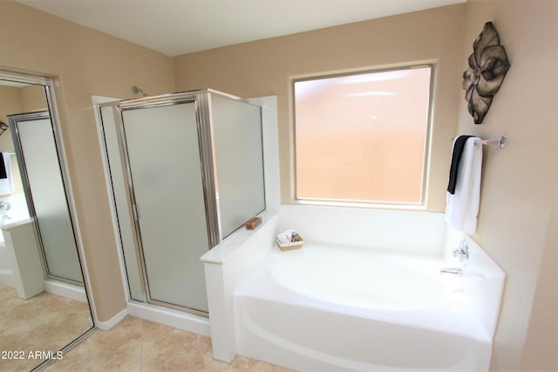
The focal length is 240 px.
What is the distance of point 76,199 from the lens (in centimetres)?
188

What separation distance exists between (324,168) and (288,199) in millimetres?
505

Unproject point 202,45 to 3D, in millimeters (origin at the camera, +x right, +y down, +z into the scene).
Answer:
(-761, -1397, 2377)

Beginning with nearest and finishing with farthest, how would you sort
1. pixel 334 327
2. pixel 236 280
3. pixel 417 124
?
pixel 334 327
pixel 236 280
pixel 417 124

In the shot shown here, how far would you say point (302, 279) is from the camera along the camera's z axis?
221 cm

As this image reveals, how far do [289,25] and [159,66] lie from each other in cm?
142

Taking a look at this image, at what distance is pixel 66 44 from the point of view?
68.4 inches

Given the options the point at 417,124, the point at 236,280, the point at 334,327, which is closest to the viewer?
the point at 334,327

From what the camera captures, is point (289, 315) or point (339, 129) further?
point (339, 129)

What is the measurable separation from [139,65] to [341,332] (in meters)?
2.79

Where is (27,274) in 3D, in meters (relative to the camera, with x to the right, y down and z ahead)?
(-2.13, 0.75, 2.02)

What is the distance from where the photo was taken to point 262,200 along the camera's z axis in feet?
8.42

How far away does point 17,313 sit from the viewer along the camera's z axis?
1883 mm

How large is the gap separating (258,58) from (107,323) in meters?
2.78

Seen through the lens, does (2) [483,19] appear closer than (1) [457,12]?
Yes

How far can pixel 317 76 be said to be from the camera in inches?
89.7

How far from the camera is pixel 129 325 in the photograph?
2137 millimetres

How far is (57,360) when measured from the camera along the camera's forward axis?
1797 mm

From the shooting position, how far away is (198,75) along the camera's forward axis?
2.57 metres

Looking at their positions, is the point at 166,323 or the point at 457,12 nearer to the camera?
the point at 457,12

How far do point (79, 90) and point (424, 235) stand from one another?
3.13 meters

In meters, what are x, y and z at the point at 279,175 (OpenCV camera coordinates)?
(0.00, -0.11, 2.50)

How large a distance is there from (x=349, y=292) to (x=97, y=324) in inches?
89.5
